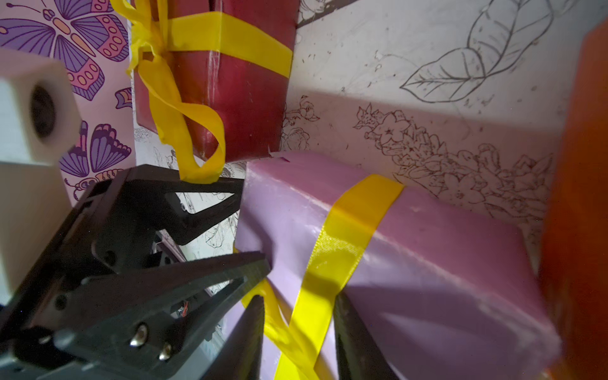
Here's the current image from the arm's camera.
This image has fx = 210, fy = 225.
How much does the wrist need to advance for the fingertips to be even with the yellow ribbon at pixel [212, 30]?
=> 3.6 inches
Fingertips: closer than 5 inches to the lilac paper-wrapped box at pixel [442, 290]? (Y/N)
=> Y
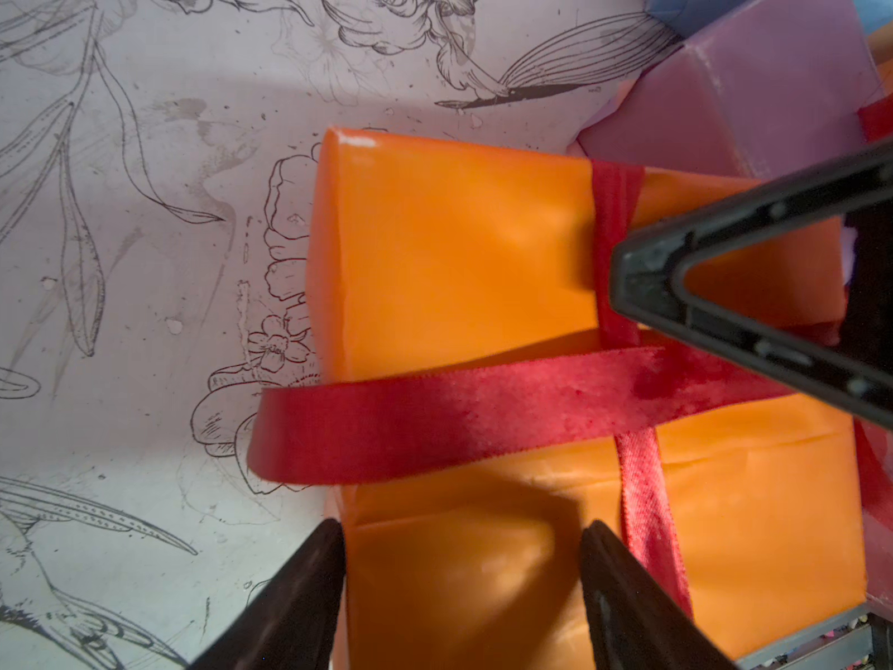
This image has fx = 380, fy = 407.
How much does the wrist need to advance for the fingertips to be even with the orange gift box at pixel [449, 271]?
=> 0.8 inches
